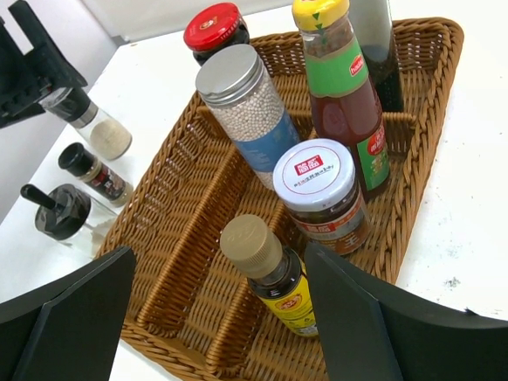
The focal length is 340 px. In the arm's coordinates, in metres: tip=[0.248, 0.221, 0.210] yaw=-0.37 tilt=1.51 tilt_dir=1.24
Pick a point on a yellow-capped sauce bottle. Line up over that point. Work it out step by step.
Yellow-capped sauce bottle: at (274, 270)
Spot straight below the gripper: (328, 349)
Error right in the picture ≈ 0.005 m (measured in the arm's xy plane; from this camera angle, the point appears left of the landing spot)
Error up in the picture ≈ 0.014 m
Picture right, in the arm's axes = (cos(yaw), sin(yaw)) = (cos(-0.37), sin(-0.37)) = (0.932, -0.362)
Picture up, in the arm's axes = (-sin(yaw), cos(yaw)) = (0.362, 0.932)
Move = error right · picture right + error up · picture up = 0.005 · (0.932, -0.362) + 0.014 · (0.362, 0.932) = (0.010, 0.011) m
New position = tip + move = (0.248, 0.221) + (0.010, 0.011) = (0.258, 0.232) m
Length of the move = √(0.010² + 0.011²) = 0.015 m
Lined up to begin with (within 0.02 m)? 0.015 < 0.02, so yes
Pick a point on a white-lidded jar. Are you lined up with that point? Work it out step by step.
White-lidded jar: at (314, 182)
Spot straight below the gripper: (328, 349)
Error right in the picture ≈ 0.033 m (measured in the arm's xy plane; from this camera angle, the point appears left of the landing spot)
Error up in the picture ≈ 0.090 m
Picture right, in the arm's axes = (cos(yaw), sin(yaw)) = (cos(-0.37), sin(-0.37)) = (0.932, -0.362)
Picture up, in the arm's axes = (-sin(yaw), cos(yaw)) = (0.362, 0.932)
Move = error right · picture right + error up · picture up = 0.033 · (0.932, -0.362) + 0.090 · (0.362, 0.932) = (0.063, 0.072) m
New position = tip + move = (0.248, 0.221) + (0.063, 0.072) = (0.311, 0.293) m
Length of the move = √(0.063² + 0.072²) = 0.096 m
Lined up (within 0.02 m)? 0.096 ≥ 0.02, so no
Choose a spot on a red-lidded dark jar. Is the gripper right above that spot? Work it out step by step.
Red-lidded dark jar: at (217, 29)
Spot straight below the gripper: (328, 349)
Error right in the picture ≈ -0.026 m
Error up in the picture ≈ 0.282 m
Picture right, in the arm's axes = (cos(yaw), sin(yaw)) = (cos(-0.37), sin(-0.37)) = (0.932, -0.362)
Picture up, in the arm's axes = (-sin(yaw), cos(yaw)) = (0.362, 0.932)
Move = error right · picture right + error up · picture up = -0.026 · (0.932, -0.362) + 0.282 · (0.362, 0.932) = (0.078, 0.272) m
New position = tip + move = (0.248, 0.221) + (0.078, 0.272) = (0.326, 0.493) m
Length of the move = √(0.078² + 0.272²) = 0.283 m
Lined up (within 0.02 m)? 0.283 ≥ 0.02, so no
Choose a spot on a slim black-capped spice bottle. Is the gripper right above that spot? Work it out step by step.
Slim black-capped spice bottle: at (76, 160)
Spot straight below the gripper: (328, 349)
Error right in the picture ≈ -0.251 m
Error up in the picture ≈ 0.231 m
Picture right, in the arm's axes = (cos(yaw), sin(yaw)) = (cos(-0.37), sin(-0.37)) = (0.932, -0.362)
Picture up, in the arm's axes = (-sin(yaw), cos(yaw)) = (0.362, 0.932)
Move = error right · picture right + error up · picture up = -0.251 · (0.932, -0.362) + 0.231 · (0.362, 0.932) = (-0.150, 0.306) m
New position = tip + move = (0.248, 0.221) + (-0.150, 0.306) = (0.098, 0.527) m
Length of the move = √((-0.150)² + 0.306²) = 0.341 m
Lined up (within 0.02 m)? 0.341 ≥ 0.02, so no
